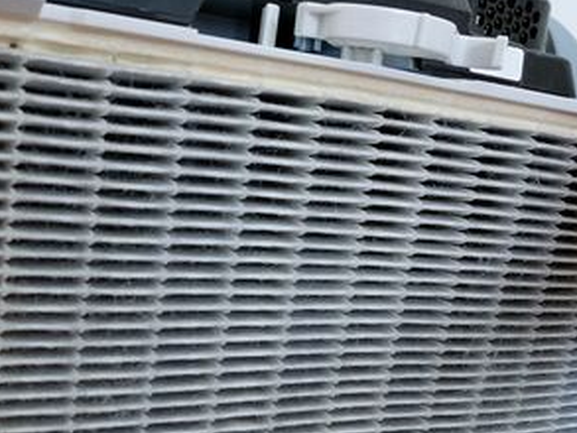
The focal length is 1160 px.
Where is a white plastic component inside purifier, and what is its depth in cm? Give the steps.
Pixel: (404, 38)
Opposite edges: (296, 16), (520, 60)
Size in pixels = sqrt((520 - 296)^2 + (60 - 16)^2) = 228 px
True size: about 9.5 cm
Depth = focal length * true size / size in pixels = 1160 * 9.5 / 228 = 48.3 cm
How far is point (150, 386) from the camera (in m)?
0.450
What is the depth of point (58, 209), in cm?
41.4
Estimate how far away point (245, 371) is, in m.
0.469
